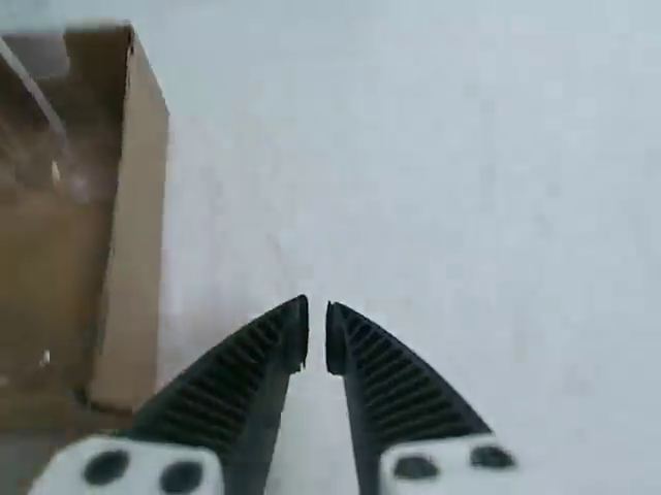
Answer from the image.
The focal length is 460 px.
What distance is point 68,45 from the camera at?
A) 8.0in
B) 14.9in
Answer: A
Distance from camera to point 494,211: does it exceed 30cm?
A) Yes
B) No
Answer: B
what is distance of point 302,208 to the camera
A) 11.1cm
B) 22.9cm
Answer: B
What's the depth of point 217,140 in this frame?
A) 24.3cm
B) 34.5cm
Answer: A
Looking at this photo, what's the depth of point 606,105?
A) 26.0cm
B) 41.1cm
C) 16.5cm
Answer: A
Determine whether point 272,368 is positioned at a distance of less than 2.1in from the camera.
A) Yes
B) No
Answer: B
